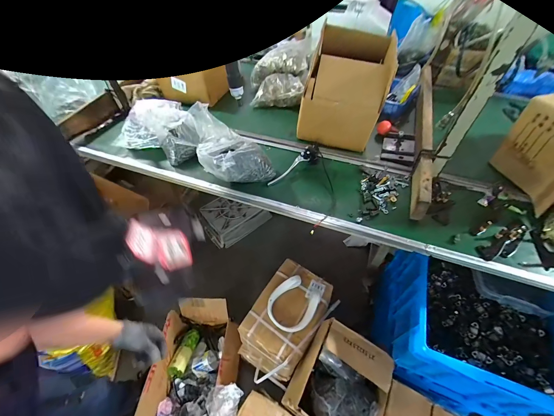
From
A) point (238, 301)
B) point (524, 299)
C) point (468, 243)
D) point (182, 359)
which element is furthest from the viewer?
point (238, 301)

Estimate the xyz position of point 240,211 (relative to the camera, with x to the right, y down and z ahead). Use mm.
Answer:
(-217, 19, 1488)

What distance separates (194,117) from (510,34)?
798mm

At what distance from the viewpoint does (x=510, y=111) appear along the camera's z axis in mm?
1032

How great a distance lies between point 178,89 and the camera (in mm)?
1058

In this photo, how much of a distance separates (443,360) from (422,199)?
38.8cm

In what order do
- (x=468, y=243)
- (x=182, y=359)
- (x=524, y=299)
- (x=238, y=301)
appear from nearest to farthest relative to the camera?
(x=468, y=243) < (x=524, y=299) < (x=182, y=359) < (x=238, y=301)

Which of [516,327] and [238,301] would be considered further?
[238,301]

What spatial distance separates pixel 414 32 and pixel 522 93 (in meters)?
0.588

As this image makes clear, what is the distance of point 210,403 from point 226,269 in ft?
2.730

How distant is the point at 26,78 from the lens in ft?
3.024

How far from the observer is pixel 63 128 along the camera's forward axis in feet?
2.733

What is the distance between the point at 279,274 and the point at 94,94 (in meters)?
1.101

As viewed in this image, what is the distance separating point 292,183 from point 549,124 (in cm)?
70.2

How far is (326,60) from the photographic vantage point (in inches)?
28.93

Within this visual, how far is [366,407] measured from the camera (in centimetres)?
75.5

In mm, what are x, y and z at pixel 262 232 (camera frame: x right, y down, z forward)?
(-96, 161, 1672)

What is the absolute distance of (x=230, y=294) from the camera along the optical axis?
1.621m

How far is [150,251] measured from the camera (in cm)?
23.5

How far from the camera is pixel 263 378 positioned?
0.864 metres

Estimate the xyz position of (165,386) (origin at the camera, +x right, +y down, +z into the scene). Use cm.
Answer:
(-42.3, 67.1, 93.9)

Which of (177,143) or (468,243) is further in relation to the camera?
(177,143)

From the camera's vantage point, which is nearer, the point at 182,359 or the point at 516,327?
the point at 516,327
